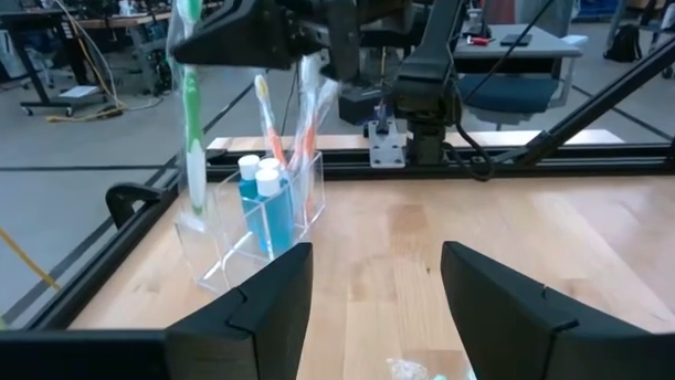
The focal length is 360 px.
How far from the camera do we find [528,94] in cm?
174.4

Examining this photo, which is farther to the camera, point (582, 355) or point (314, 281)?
point (314, 281)

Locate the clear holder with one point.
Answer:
(251, 222)

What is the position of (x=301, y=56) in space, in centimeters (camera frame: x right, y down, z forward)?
(-2.8, -10.1, 27.2)

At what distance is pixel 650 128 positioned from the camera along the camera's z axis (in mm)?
2537

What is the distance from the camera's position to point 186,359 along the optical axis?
0.039 meters

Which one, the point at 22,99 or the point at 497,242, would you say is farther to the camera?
the point at 22,99

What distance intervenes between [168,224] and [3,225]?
224.0cm

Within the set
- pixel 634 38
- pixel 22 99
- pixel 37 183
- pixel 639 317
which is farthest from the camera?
pixel 22 99

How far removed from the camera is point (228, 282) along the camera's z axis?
1.180 feet

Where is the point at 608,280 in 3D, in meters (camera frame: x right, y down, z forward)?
(0.259, 0.086, 0.334)

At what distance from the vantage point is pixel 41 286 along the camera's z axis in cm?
155.8

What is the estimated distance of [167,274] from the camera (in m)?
0.375

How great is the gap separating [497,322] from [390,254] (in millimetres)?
312

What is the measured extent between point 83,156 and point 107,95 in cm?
139.5

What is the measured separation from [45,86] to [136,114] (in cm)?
117.2

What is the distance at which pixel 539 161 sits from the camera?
501 millimetres

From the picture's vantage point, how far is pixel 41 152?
2.860 meters
